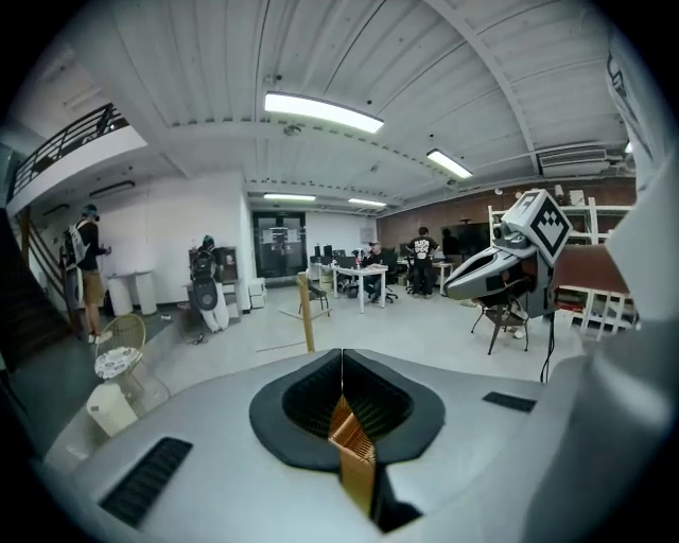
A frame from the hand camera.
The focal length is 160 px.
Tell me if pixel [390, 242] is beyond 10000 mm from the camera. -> nope
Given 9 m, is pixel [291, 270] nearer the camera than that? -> yep
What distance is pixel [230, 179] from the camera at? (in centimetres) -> 244.9 cm
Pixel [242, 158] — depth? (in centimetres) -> 222.7 cm
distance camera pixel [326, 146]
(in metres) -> 2.276 m
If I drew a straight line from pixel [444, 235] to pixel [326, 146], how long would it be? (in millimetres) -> 3387 mm
